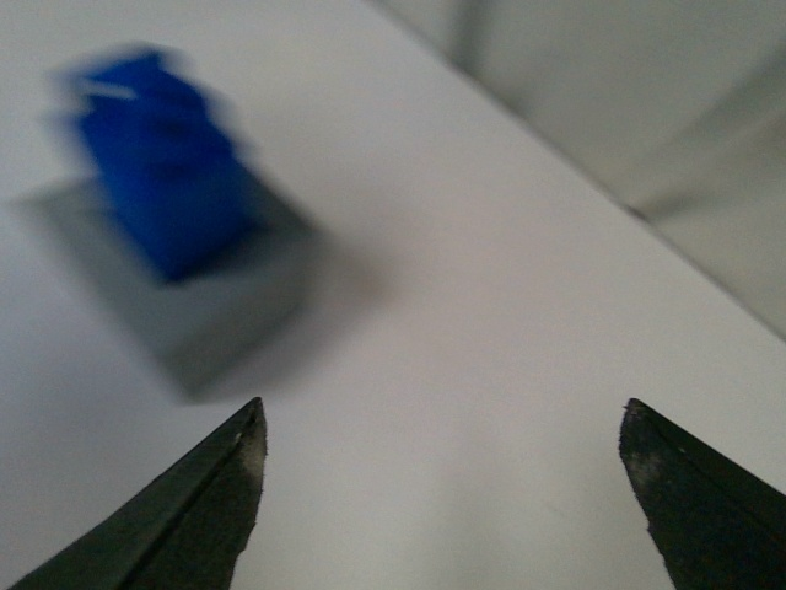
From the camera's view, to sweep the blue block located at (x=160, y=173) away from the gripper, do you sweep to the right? no
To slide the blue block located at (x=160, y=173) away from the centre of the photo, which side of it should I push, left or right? right
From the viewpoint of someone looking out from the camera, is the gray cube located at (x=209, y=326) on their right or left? left
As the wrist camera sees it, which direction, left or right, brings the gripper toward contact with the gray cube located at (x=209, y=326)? left
